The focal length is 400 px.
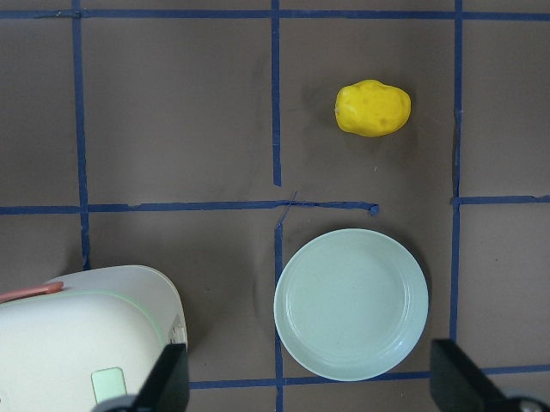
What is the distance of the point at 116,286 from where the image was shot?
0.359m

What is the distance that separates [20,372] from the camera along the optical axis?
30.9cm

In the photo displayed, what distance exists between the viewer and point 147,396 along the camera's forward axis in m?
0.112

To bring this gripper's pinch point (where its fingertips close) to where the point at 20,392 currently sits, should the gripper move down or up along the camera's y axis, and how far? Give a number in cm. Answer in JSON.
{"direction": "down", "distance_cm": 8.9}

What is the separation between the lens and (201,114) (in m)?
0.474

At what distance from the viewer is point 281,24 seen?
0.470 m

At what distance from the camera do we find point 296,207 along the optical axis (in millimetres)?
490

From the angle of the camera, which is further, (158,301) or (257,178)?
(257,178)

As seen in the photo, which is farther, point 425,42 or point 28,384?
point 425,42

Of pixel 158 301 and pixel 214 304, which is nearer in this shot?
pixel 158 301

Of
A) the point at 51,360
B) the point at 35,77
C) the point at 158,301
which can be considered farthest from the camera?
the point at 35,77

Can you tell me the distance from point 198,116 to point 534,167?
424 millimetres

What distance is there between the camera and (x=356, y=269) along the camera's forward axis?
0.492 meters

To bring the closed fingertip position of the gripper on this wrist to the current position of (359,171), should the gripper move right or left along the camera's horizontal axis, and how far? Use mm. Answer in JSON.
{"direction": "right", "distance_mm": 90}

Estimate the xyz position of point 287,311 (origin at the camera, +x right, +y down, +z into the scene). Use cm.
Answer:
(1.3, 12.9, 48.8)

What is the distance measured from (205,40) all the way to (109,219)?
0.240 meters

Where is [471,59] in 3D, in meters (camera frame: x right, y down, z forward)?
(0.237, -0.179, 0.486)

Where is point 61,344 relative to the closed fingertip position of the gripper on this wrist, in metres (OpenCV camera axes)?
(-0.180, 0.051, 0.151)

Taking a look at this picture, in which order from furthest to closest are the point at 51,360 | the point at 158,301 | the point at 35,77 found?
the point at 35,77 → the point at 158,301 → the point at 51,360

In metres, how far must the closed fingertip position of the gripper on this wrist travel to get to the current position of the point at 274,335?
0.358

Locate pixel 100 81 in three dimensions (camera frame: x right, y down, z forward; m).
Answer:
(-0.206, -0.146, 0.464)

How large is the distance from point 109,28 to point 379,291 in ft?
1.470

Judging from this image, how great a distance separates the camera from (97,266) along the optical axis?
0.482 meters

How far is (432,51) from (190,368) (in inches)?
19.31

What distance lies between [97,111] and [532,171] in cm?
53.7

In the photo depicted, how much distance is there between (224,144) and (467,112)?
0.300m

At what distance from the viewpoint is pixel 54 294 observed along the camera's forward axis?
1.106 ft
